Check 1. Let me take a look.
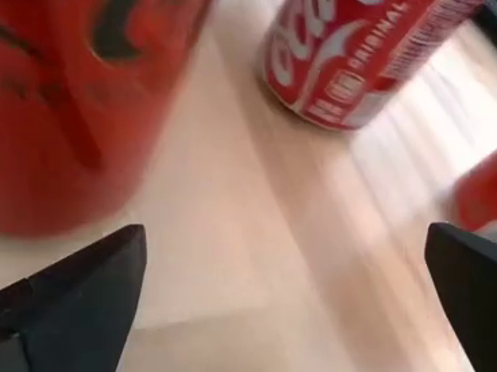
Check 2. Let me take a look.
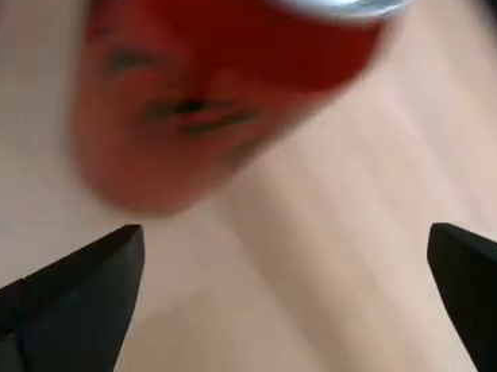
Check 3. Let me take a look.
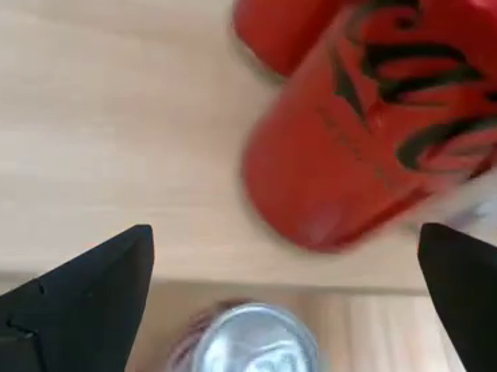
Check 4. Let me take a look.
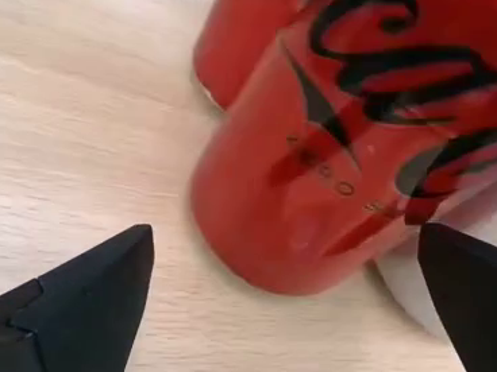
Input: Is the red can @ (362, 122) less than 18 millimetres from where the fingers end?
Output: No.
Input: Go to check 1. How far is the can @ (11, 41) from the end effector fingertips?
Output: About 74 millimetres.
